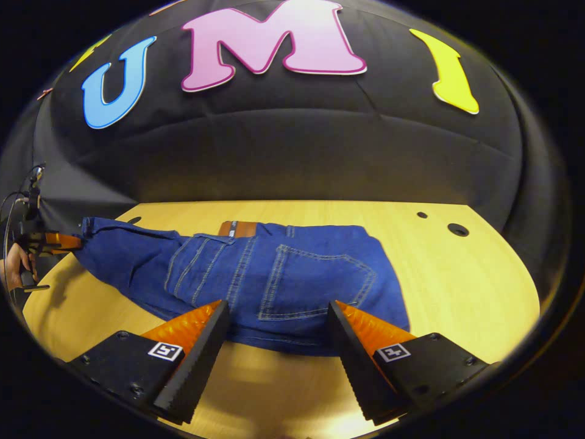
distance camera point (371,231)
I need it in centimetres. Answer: 36.4 centimetres
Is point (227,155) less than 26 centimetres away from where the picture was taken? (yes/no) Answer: no
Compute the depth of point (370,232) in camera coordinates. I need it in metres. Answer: 0.360 metres
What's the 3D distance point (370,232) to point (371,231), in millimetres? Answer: 6 millimetres
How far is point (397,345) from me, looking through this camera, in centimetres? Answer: 6.6 centimetres
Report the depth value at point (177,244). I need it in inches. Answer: 10.2 inches
